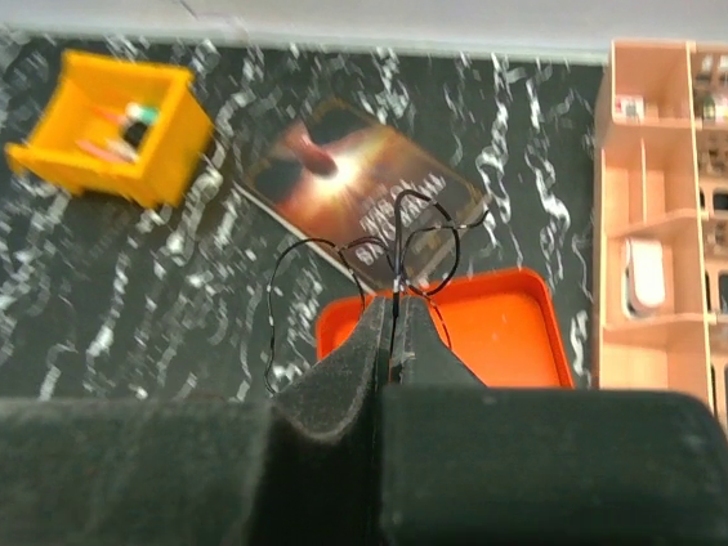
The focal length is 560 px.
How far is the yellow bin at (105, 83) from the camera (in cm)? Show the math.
True size: about 17.4 cm
Edge pixels: (42, 116), (206, 144)
Size in pixels = sqrt((206 - 42)^2 + (144 - 116)^2) = 166 px
Depth = focal length * true size / size in pixels = 560 * 17.4 / 166 = 58.7 cm
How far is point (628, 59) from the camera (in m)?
0.488
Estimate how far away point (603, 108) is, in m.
0.496
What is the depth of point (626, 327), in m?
0.422
